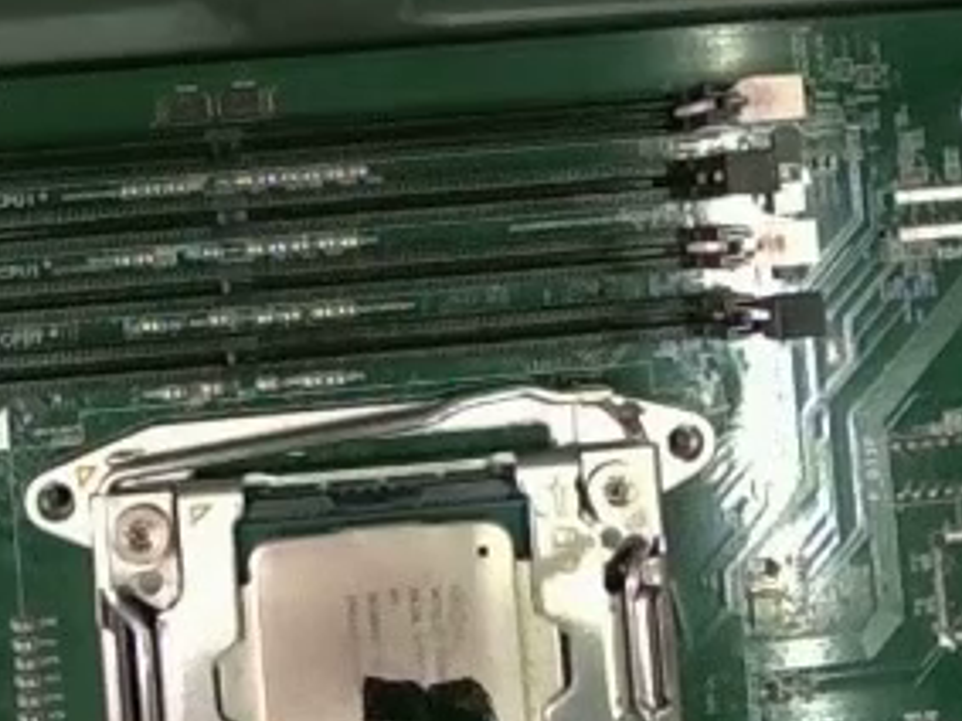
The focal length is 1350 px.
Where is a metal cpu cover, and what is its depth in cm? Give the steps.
Location: (246, 627)
Endpoints: (111, 702), (674, 654)
Span in pixels = √((674 - 111)² + (702 - 654)²) = 565 px
True span ≈ 8.2 cm
Distance from the camera = focal length × true span / span in pixels = 1350 × 8.2 / 565 = 19.6 cm
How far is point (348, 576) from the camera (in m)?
0.192
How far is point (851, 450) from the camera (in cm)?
20.4
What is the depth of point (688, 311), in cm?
20.2
